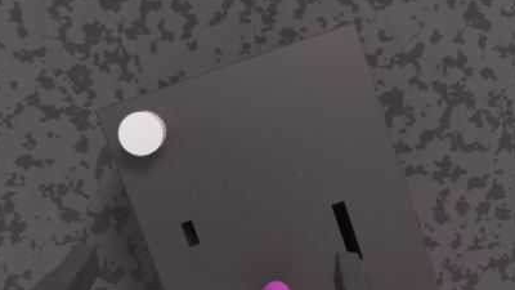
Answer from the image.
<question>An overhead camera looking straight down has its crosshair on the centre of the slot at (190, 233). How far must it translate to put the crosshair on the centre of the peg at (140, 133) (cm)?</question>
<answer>4</answer>
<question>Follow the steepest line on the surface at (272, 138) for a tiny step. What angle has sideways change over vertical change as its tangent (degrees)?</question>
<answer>90</answer>
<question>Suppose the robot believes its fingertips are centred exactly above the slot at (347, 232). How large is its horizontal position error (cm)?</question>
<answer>5</answer>
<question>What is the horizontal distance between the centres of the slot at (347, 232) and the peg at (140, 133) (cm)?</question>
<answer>8</answer>
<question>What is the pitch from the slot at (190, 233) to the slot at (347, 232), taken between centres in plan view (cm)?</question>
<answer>6</answer>
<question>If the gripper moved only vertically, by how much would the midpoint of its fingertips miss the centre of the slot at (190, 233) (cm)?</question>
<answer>1</answer>
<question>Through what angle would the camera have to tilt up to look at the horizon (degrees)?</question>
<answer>82</answer>
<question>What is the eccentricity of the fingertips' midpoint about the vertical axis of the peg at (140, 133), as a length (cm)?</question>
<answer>4</answer>
